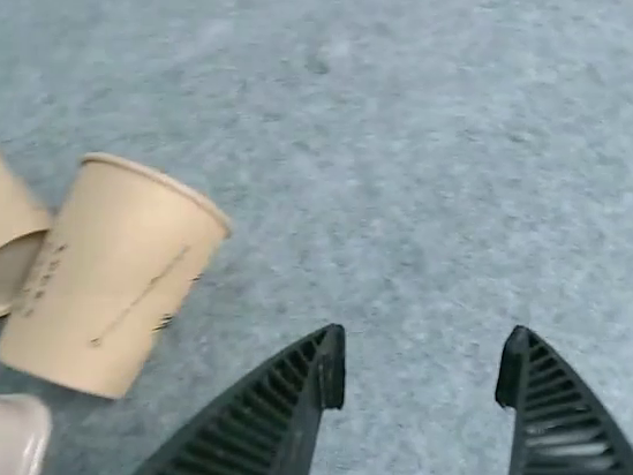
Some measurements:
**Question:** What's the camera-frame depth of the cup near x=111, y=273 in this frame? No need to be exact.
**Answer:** 20 centimetres.

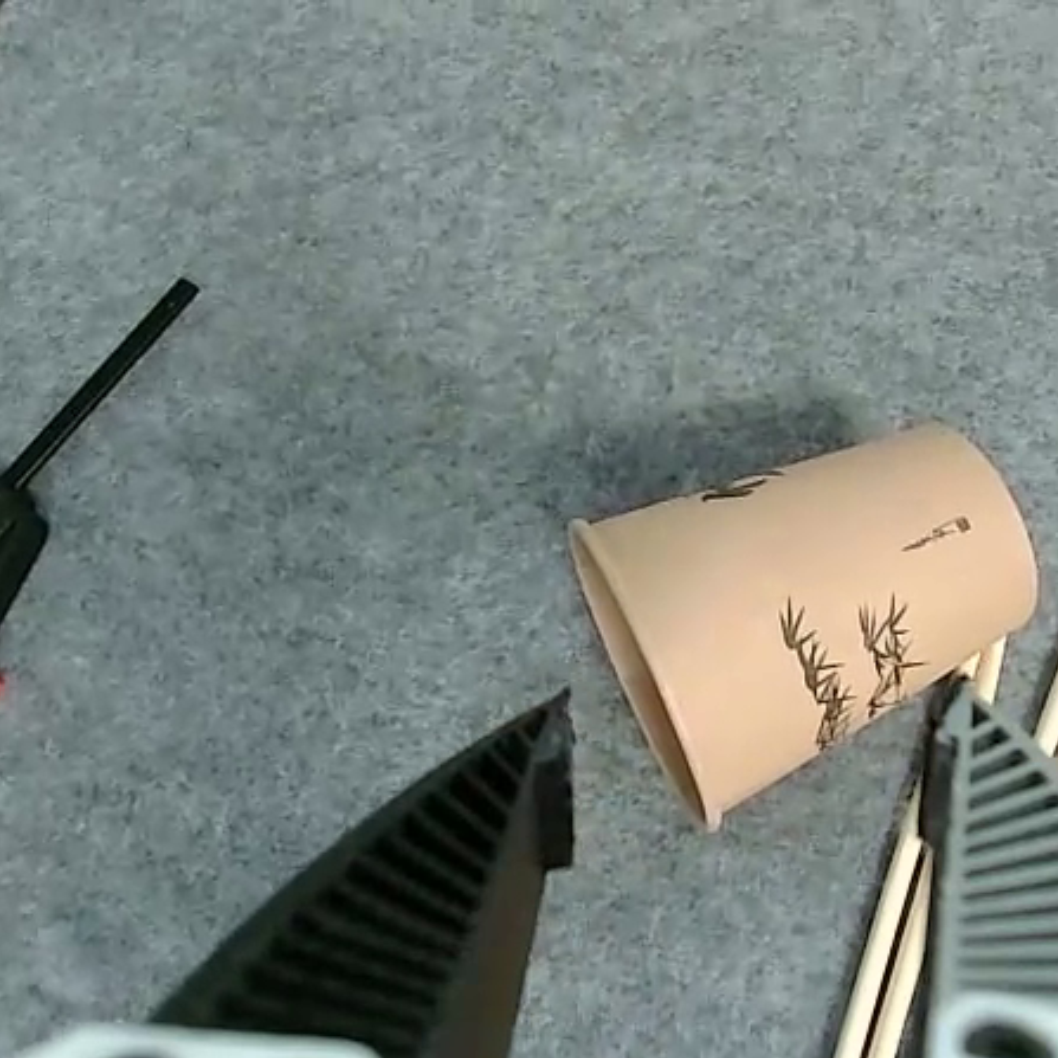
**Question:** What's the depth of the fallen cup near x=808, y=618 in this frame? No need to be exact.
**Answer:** 21 centimetres.

